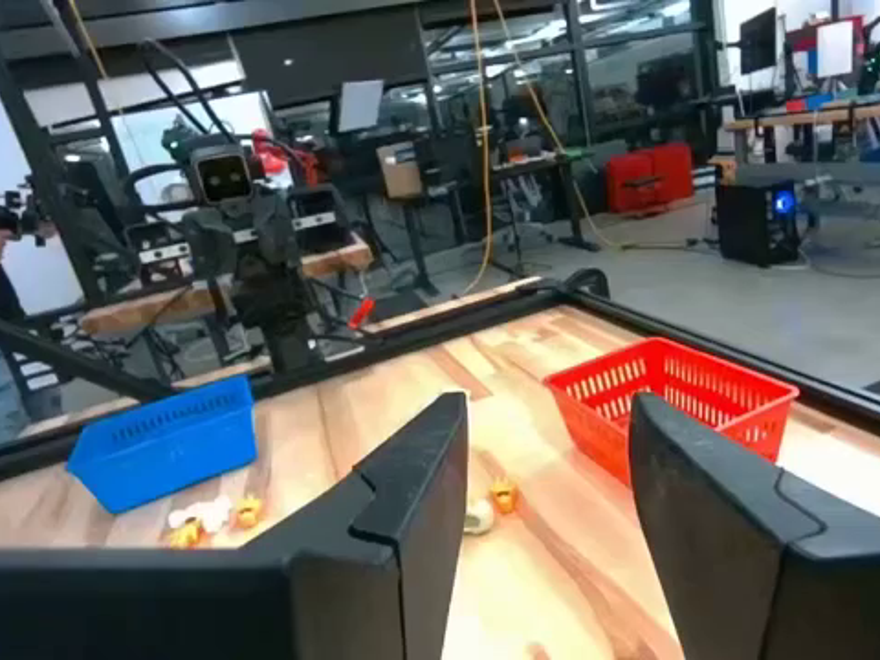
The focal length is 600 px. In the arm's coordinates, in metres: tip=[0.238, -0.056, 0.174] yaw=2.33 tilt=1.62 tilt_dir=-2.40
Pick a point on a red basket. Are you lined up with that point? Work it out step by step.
Red basket: at (704, 385)
Where the gripper would land if lowered straight down: below the picture
Offset right in the picture ~ 0.115 m
Offset up in the picture ~ 0.318 m
Picture right, in the arm's axes = (cos(yaw), sin(yaw)) = (cos(2.33), sin(2.33)) = (-0.688, 0.725)
Picture up, in the arm's axes = (-sin(yaw), cos(yaw)) = (-0.725, -0.688)
Move = offset right * picture right + offset up * picture up = 0.115 * (-0.688, 0.725) + 0.318 * (-0.725, -0.688) = (-0.310, -0.135) m
Goal = tip + move = (0.238, -0.056) + (-0.310, -0.135) = (-0.072, -0.191) m
Distance to move = sqrt((-0.310)**2 + (-0.135)**2) = 0.338 m
Lined up (within 0.02 m)? 0.338 >= 0.02, so no
